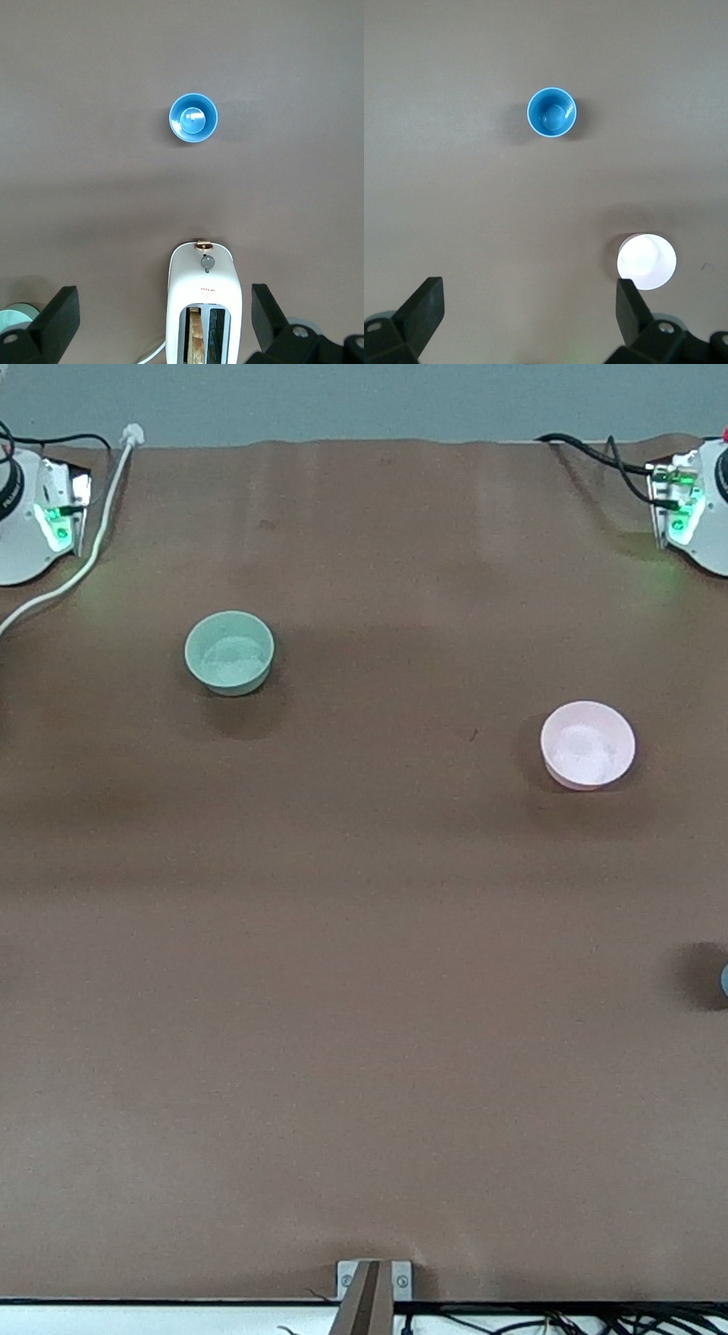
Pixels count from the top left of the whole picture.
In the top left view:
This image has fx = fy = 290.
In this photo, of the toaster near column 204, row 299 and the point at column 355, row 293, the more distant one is the point at column 355, row 293.
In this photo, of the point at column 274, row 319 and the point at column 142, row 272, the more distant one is the point at column 142, row 272.
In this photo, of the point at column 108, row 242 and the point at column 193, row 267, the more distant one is the point at column 108, row 242.
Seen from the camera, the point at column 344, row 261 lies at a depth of 64.5 centimetres.
